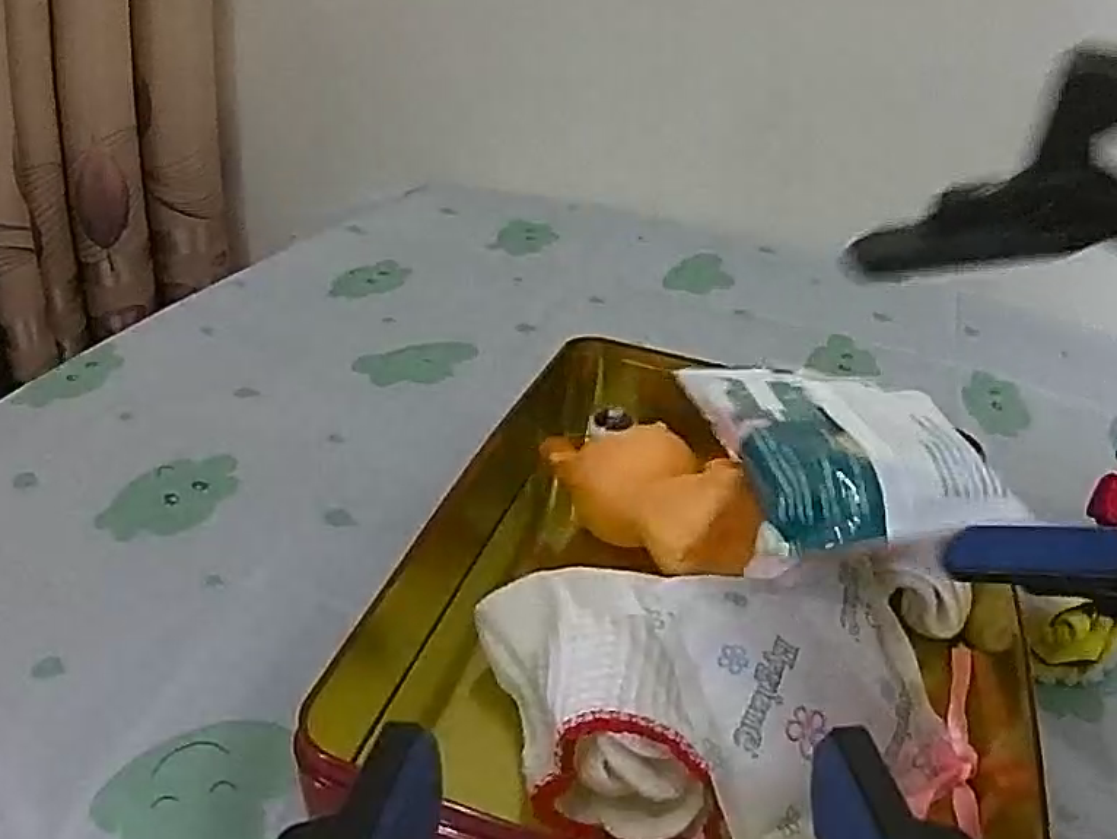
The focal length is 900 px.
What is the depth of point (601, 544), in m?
0.323
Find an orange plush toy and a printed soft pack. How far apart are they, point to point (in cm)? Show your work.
Orange plush toy: at (640, 495), depth ≈ 30.3 cm
Printed soft pack: at (794, 692), depth ≈ 23.3 cm
Gap across the image ≈ 6.6 cm
Depth gap = 30.3 − 23.3 = 7.0 cm
Total distance = √(gap across the image² + depth gap²) = √(6.6² + 7.0²) = 9.6 cm
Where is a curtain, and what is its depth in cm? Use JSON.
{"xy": [57, 6], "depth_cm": 55.1}
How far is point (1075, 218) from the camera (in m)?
0.162
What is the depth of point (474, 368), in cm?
44.6
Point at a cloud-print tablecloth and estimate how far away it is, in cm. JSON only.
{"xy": [130, 517], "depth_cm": 30.9}
